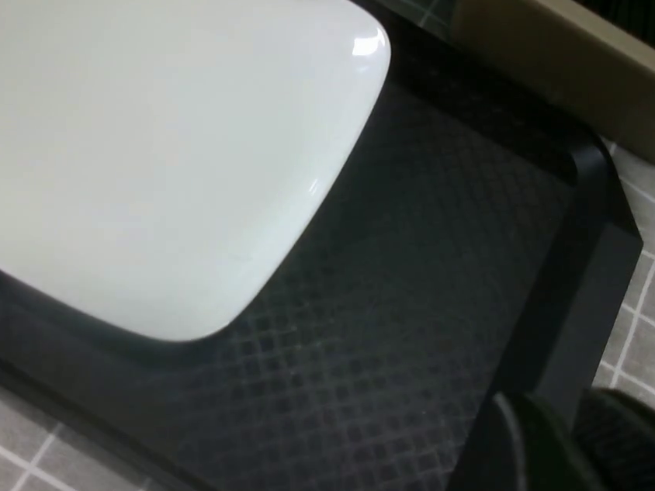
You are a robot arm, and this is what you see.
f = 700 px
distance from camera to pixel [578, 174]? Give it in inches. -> About 17 inches from the camera.
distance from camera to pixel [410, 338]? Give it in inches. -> About 15 inches from the camera.
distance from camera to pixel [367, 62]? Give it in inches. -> About 16 inches from the camera.
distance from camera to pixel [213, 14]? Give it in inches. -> About 16 inches from the camera.
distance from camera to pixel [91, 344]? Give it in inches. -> About 13 inches from the camera.
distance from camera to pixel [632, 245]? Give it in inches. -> About 16 inches from the camera.
